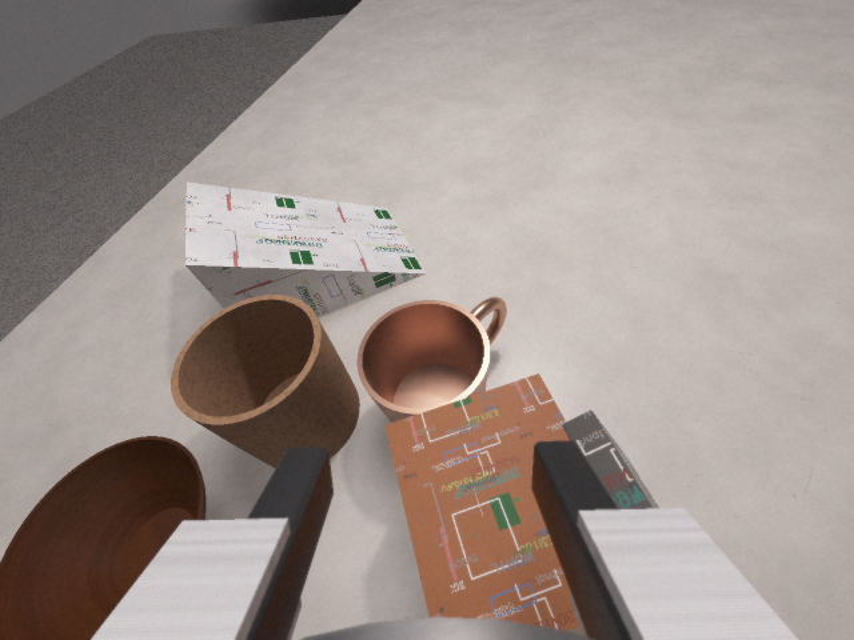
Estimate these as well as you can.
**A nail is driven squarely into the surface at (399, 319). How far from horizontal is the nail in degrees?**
4°

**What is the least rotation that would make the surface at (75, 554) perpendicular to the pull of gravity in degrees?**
55°

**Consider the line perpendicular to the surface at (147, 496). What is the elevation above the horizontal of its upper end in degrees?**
37°

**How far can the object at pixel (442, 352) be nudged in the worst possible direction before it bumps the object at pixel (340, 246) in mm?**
97 millimeters

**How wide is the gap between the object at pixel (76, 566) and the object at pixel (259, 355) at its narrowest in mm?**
18 millimeters

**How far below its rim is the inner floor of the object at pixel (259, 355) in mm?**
92 millimeters

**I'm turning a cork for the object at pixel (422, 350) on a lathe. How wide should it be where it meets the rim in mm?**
78 millimeters

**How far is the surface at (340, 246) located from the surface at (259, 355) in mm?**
134 millimeters

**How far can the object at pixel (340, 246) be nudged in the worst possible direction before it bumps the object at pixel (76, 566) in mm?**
113 millimeters

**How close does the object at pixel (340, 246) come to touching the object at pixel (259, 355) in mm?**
52 millimeters

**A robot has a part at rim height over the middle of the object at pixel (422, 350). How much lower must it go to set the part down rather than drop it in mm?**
71 millimeters

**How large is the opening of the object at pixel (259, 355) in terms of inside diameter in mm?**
85 millimeters

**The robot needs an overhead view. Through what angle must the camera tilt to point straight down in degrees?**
38°

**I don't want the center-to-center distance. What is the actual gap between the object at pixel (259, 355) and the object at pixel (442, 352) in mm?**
18 millimeters

